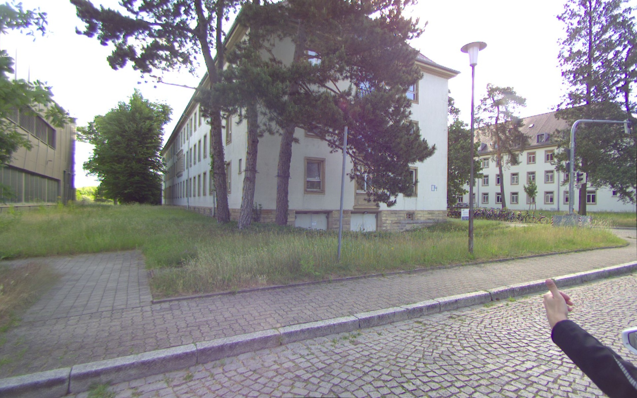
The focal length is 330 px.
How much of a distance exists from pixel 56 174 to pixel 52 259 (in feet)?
92.9

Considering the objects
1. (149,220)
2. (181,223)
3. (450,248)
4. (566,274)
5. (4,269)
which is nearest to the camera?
(4,269)

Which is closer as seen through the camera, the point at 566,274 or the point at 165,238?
the point at 566,274

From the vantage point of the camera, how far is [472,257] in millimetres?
8237

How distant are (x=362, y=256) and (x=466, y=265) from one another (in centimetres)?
247

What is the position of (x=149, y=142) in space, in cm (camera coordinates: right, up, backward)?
(-2471, 822, -4708)

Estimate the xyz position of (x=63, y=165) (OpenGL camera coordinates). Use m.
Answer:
(-25.77, 3.51, -32.64)

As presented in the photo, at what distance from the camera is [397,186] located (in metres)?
14.6

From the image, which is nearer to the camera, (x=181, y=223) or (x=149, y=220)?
(x=181, y=223)

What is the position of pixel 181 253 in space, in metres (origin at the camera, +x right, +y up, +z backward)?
(-2.93, -1.06, -6.88)

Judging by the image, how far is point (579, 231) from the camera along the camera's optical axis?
12.8m

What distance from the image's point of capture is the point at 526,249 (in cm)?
970

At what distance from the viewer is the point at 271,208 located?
19487 millimetres

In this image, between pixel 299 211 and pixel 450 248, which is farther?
pixel 299 211

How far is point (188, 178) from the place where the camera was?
3923 cm

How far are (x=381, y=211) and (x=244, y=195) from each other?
1277 centimetres

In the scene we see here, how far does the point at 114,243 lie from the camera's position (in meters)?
9.47

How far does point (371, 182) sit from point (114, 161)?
3933cm

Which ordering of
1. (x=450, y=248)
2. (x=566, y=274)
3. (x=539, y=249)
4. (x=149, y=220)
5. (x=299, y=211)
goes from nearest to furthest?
(x=566, y=274)
(x=450, y=248)
(x=539, y=249)
(x=149, y=220)
(x=299, y=211)

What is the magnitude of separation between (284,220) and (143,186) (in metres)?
36.4

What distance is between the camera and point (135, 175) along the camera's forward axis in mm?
42130

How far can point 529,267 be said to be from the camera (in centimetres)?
750

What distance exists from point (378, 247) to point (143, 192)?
147 ft
